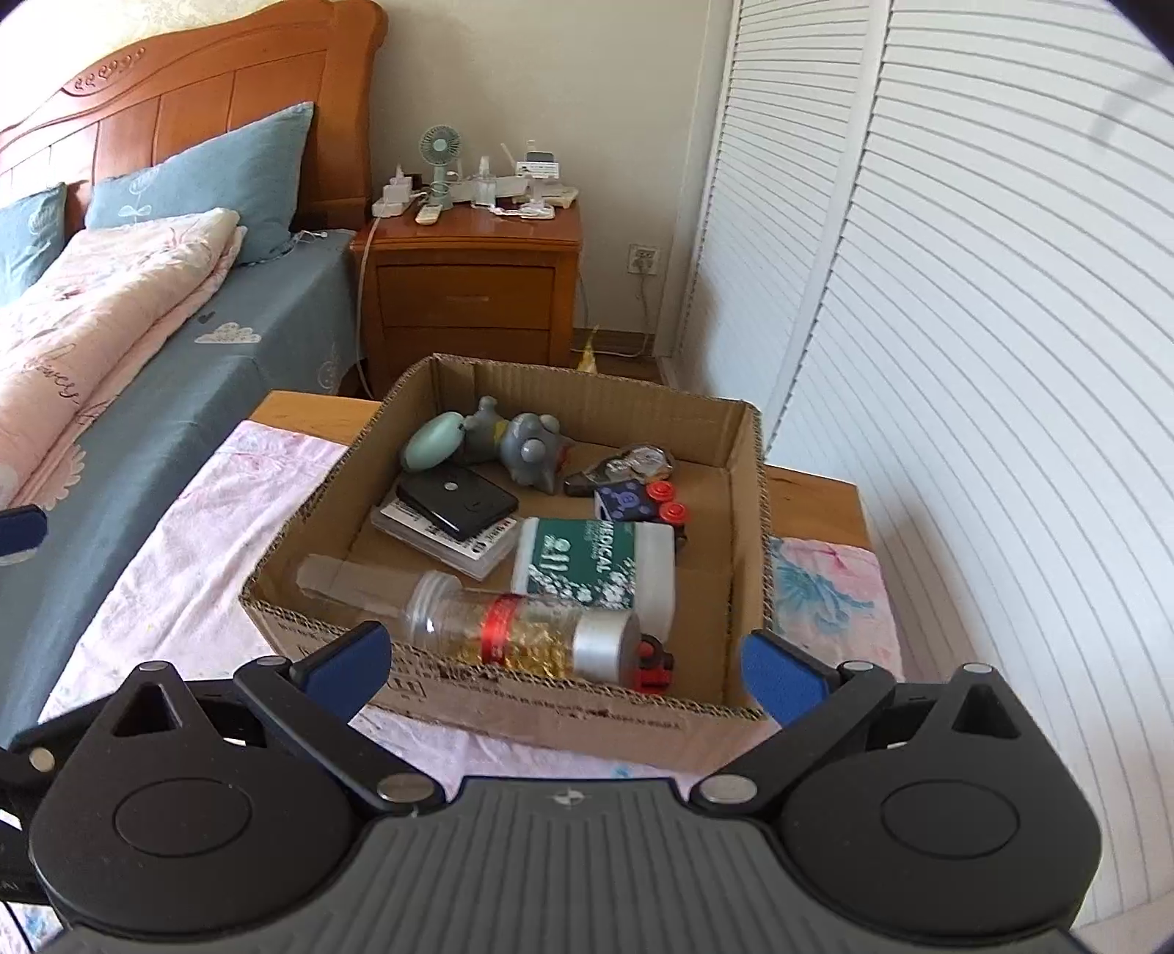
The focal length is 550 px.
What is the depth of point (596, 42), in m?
0.963
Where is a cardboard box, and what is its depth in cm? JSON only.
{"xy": [690, 730], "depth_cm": 21.9}
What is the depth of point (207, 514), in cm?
36.2
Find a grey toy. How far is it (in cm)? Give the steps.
Pixel: (532, 448)
Endpoints: (522, 485), (545, 414)
Span in pixels = √((545 − 522)² + (485 − 414)²) = 75 px
Physical span ≈ 5.2 cm
Depth = focal length × physical span / span in pixels = 550 × 5.2 / 75 = 38.1 cm
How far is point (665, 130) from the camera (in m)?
1.136
